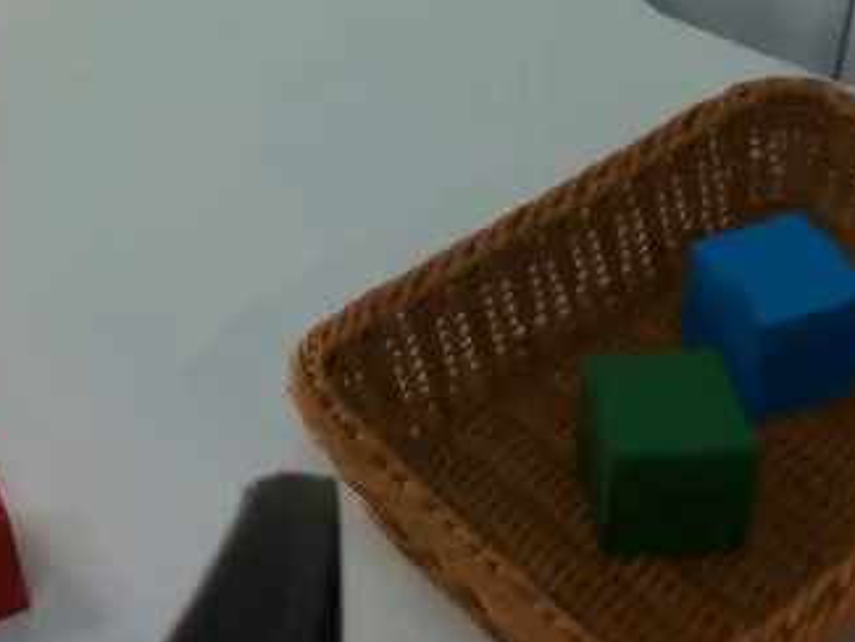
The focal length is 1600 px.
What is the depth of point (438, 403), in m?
0.607
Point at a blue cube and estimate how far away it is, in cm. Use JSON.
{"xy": [774, 298], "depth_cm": 58.8}
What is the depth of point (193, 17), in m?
0.859
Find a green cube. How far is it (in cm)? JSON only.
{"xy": [669, 451], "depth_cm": 53.0}
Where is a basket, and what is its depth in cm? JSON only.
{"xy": [435, 390], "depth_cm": 60.7}
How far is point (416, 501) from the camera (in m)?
0.513
